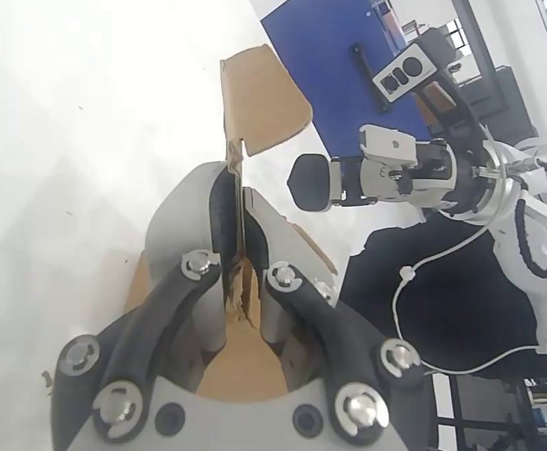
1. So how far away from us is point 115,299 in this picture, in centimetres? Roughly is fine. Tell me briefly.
Point 115,299 appears at a camera distance of 20 centimetres.
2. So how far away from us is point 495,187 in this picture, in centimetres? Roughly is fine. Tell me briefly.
Point 495,187 appears at a camera distance of 28 centimetres.
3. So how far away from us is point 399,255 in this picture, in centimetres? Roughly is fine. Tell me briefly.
Point 399,255 appears at a camera distance of 89 centimetres.
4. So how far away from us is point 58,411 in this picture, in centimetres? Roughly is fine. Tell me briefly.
Point 58,411 appears at a camera distance of 6 centimetres.
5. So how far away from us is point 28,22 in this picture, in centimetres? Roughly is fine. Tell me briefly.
Point 28,22 appears at a camera distance of 19 centimetres.
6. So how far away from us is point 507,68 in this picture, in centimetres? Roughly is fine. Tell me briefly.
Point 507,68 appears at a camera distance of 365 centimetres.
